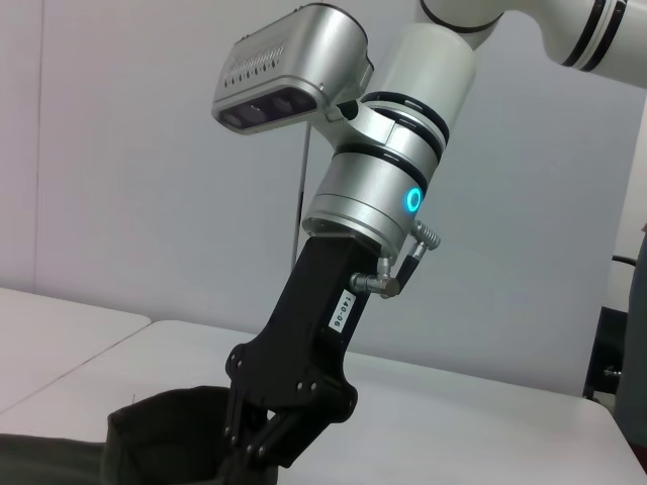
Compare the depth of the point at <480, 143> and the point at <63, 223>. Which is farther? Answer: the point at <63, 223>
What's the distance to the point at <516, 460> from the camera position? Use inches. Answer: 23.3 inches
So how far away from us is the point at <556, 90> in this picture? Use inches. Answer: 28.9 inches
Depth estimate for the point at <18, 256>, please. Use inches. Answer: 35.5 inches
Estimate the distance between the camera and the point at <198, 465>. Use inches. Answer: 18.3 inches
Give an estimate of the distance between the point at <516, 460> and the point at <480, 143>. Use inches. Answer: 14.6 inches
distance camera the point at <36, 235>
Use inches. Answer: 35.1 inches
